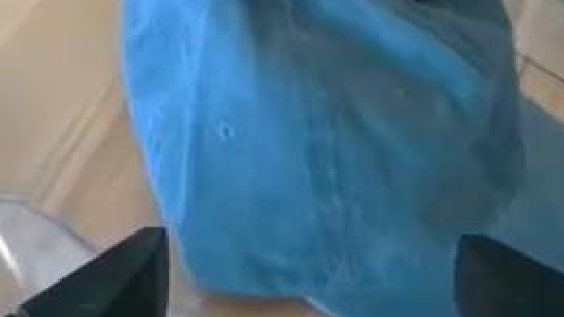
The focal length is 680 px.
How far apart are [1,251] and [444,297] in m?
0.177

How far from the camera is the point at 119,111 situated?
30.9 centimetres

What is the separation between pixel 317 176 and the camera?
0.766 feet

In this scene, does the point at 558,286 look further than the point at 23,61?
No

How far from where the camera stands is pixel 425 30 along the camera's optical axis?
23.5 cm

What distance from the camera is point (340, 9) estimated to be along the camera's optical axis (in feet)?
0.763

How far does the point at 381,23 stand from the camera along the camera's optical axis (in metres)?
0.233

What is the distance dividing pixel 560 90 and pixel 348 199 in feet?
0.658

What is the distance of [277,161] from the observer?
234mm

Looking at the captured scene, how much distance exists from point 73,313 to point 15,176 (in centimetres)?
22.8

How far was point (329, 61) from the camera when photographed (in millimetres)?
230

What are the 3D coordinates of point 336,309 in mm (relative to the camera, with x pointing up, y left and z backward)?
(-58, -21, -261)

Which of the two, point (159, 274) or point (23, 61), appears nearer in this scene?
point (159, 274)

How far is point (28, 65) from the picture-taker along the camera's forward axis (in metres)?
0.306

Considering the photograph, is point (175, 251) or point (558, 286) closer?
point (558, 286)

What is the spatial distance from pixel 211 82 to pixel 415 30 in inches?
2.86

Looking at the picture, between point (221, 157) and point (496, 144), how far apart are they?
0.102m

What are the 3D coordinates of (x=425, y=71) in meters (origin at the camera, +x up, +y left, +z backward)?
(0.030, -0.050, -0.237)

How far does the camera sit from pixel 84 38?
1.042 ft

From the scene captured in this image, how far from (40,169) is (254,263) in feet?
0.351

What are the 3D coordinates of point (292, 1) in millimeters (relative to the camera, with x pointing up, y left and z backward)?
(54, -3, -232)
